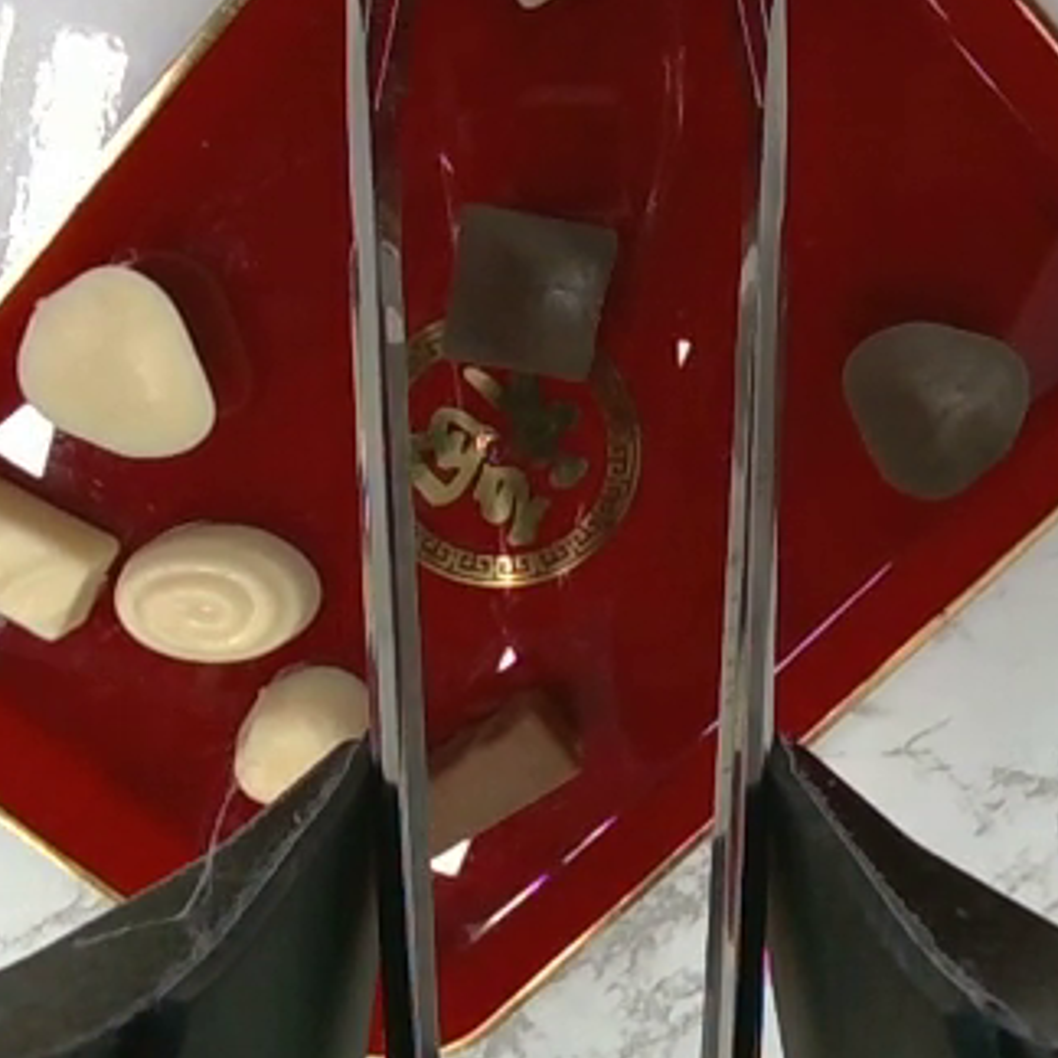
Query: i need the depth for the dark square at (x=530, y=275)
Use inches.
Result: 8.7 in
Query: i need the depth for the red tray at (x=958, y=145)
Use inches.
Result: 9.2 in
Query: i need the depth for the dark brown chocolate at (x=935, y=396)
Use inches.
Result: 9.0 in
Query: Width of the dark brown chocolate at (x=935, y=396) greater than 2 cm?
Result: yes
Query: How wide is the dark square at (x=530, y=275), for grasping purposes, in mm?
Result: 25 mm
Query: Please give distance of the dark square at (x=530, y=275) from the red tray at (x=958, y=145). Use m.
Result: 0.084 m
